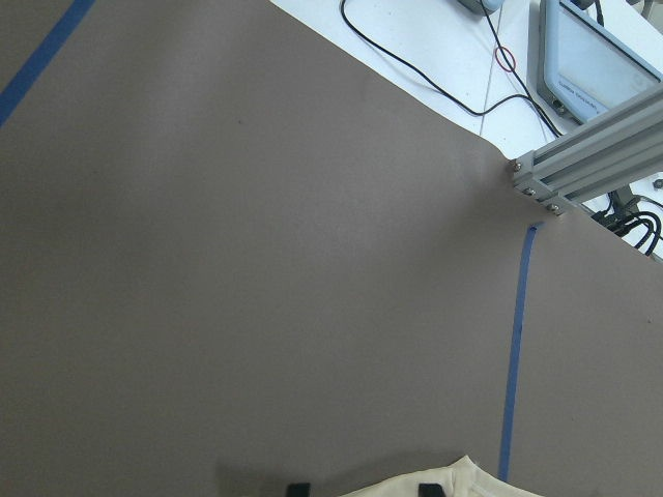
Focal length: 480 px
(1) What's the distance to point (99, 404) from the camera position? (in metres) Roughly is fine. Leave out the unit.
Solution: 0.25
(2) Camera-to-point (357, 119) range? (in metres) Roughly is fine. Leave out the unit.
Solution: 0.39
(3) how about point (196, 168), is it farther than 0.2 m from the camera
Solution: yep
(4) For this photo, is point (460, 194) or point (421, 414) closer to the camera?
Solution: point (421, 414)
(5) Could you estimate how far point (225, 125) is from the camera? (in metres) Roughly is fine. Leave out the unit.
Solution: 0.33
